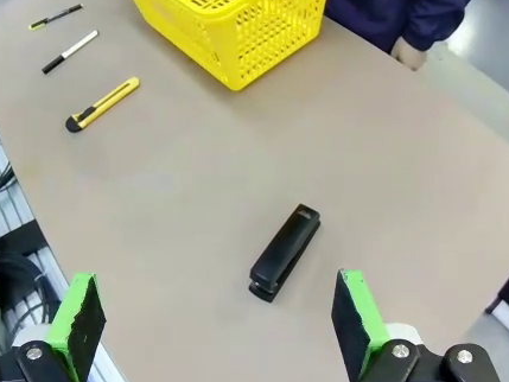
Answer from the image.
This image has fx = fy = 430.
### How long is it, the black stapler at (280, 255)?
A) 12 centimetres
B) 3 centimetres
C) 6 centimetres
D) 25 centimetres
A)

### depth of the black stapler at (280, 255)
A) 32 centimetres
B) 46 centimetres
B)

